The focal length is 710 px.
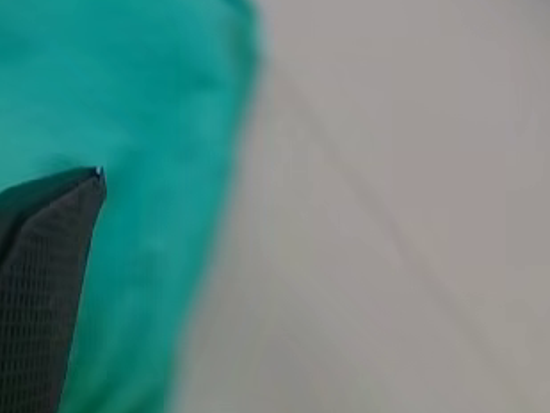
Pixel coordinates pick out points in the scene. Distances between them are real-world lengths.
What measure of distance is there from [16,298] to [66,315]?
0.016m

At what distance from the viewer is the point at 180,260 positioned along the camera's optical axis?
0.164 m

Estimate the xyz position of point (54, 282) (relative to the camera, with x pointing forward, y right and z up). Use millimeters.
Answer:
(84, -26, -9)

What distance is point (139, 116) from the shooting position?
0.173 m

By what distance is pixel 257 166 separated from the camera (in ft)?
0.647

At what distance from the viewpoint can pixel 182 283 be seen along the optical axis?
16.2 cm

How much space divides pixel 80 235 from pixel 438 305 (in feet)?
0.509

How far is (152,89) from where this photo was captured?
0.178m

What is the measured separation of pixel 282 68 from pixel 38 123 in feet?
0.294

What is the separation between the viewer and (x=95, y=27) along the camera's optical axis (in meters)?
0.175

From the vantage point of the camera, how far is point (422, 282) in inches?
8.94

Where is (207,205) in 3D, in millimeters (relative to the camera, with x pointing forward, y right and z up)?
(175, -17, 1)

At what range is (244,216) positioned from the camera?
0.611ft

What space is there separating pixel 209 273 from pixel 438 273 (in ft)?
0.305

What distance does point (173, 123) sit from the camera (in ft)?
0.583

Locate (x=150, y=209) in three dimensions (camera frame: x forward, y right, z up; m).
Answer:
(0.165, -0.029, 0.000)

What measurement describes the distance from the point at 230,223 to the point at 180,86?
3.8 cm
